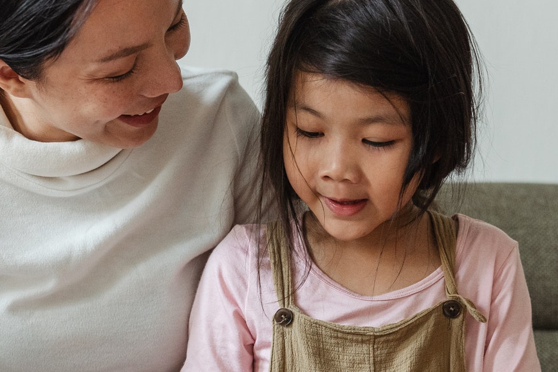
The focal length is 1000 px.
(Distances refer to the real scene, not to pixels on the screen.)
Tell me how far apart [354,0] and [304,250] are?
276 mm

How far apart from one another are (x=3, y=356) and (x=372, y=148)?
1.55ft

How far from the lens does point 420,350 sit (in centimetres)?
103

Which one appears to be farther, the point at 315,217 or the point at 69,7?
the point at 315,217

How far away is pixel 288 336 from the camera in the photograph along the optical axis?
1.05 meters

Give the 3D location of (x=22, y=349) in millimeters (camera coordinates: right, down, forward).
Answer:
(-287, 182, 1100)

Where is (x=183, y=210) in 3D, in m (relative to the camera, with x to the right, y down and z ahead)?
(-0.11, 0.03, 1.17)

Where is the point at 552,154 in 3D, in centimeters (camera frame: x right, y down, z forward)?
(49, -6, 185)

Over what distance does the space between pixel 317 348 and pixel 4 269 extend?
1.16ft

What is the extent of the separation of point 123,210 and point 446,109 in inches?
14.6

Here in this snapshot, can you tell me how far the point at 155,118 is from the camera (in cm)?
111

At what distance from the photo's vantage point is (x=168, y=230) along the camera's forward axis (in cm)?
116

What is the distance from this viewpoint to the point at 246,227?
1.16 metres

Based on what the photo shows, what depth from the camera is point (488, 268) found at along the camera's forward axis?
1095mm

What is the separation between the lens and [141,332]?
1123 millimetres

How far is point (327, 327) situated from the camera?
40.9 inches

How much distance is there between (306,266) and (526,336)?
0.81 feet

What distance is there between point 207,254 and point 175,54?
0.25 meters

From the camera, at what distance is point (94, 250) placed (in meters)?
1.11
